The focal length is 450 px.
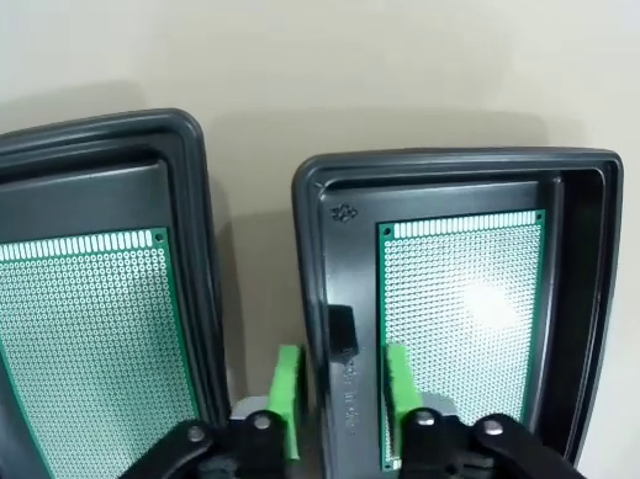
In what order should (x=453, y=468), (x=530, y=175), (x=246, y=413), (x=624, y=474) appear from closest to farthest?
(x=453, y=468) → (x=246, y=413) → (x=530, y=175) → (x=624, y=474)

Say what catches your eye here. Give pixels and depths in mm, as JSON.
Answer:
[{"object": "BCB", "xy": [463, 328], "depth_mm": 178}]

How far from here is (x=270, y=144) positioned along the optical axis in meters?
0.15

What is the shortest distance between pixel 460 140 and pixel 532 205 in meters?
0.04

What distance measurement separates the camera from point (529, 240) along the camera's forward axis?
0.580ft

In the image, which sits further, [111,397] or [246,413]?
[111,397]

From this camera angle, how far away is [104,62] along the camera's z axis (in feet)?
0.44

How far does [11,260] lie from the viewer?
0.14 metres

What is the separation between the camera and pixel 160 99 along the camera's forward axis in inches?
5.54

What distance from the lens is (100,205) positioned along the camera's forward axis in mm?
141

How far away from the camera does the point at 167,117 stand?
11.6cm

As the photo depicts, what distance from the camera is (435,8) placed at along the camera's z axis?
154 mm

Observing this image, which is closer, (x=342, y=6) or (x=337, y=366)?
(x=342, y=6)

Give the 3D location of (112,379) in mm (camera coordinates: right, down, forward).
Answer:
(-81, 55, 155)

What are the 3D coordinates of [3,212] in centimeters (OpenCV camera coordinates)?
(-11.6, -0.9, 13.3)

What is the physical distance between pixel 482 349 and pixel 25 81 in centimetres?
21.3

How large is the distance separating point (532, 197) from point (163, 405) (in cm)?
17.5

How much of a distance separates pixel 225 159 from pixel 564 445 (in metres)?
0.21
